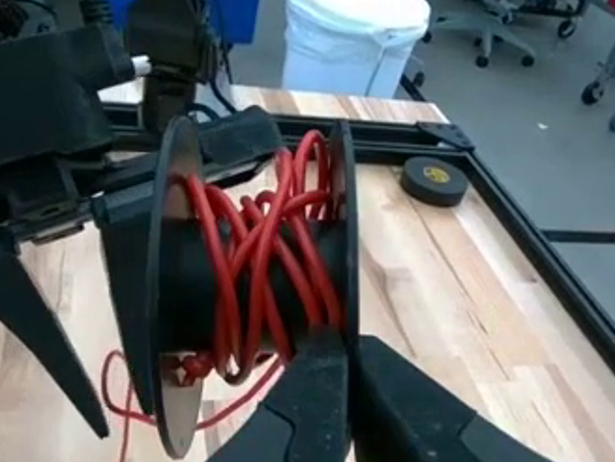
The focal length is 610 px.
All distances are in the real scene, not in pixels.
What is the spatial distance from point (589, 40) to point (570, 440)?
441.4 centimetres

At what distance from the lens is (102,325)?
0.453m

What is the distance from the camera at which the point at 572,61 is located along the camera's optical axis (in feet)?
12.662

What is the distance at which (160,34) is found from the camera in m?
0.573

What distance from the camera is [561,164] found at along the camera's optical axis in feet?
8.801

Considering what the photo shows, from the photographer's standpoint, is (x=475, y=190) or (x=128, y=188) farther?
(x=475, y=190)

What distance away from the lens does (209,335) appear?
0.393ft

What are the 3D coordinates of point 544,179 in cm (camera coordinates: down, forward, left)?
(-21.1, 253.7, -97.8)

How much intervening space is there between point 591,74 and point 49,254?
3888 millimetres

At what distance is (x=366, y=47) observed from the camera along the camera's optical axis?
1.744m

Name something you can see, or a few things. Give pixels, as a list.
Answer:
- reel [180, 295]

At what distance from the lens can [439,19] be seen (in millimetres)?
3540

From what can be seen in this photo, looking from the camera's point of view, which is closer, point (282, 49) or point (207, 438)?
point (207, 438)

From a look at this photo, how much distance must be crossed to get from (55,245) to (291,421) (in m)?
0.490

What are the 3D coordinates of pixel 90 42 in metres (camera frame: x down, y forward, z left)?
(-0.054, 0.175, 0.063)

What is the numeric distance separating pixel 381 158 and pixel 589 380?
343 mm

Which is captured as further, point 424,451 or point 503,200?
point 503,200

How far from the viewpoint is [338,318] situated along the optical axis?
0.113 m
